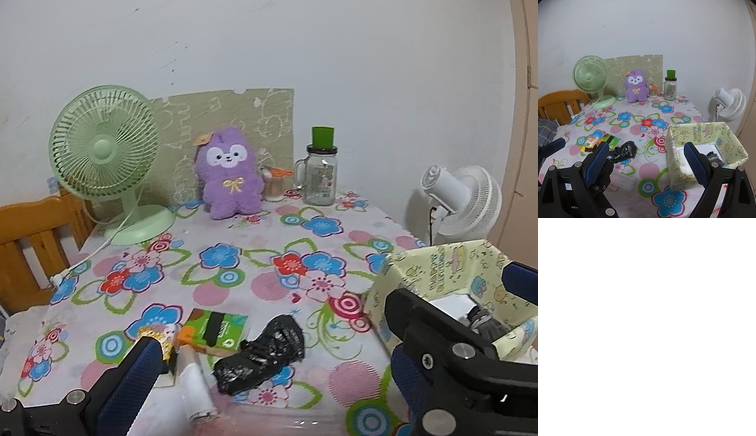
z offset the point at [479, 191] from the point at [102, 87] (inches)	11.8
the point at [124, 376]/the point at [298, 366] farther from lens	point at [298, 366]
the black cloth @ [261, 360] depth estimate (inches)	9.8
the point at [498, 315] observed depth (inches)	10.6
closer to viewer the point at [327, 365] vs the point at [243, 385]	point at [243, 385]
3D dist the black cloth @ [261, 360] to the point at [102, 87] (inches)	19.2
